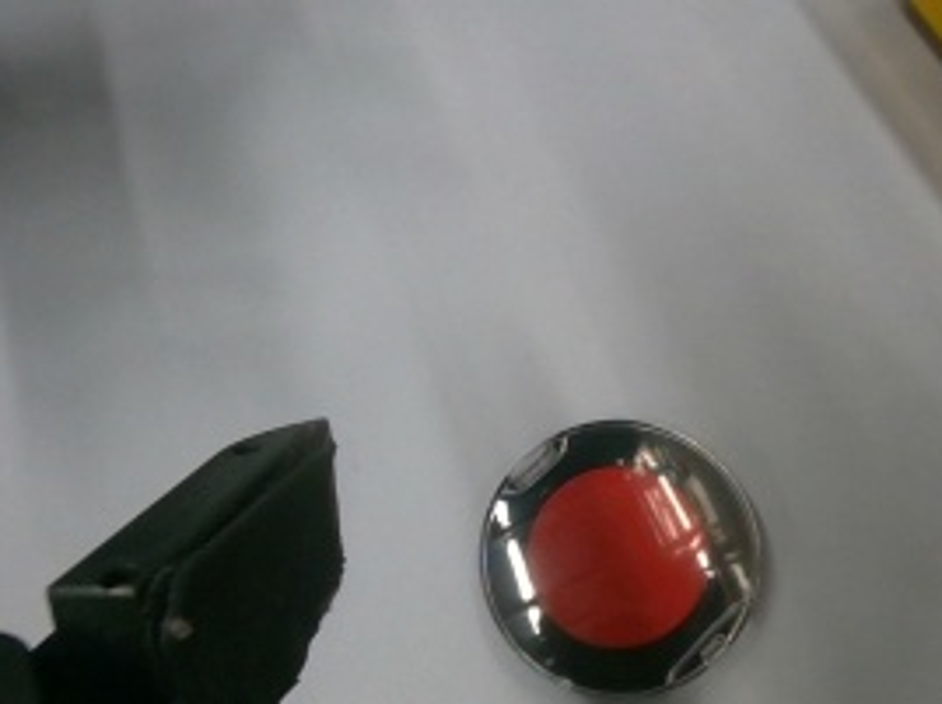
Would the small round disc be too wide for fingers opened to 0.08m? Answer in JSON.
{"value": false}
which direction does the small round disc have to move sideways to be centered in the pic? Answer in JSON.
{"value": "left"}
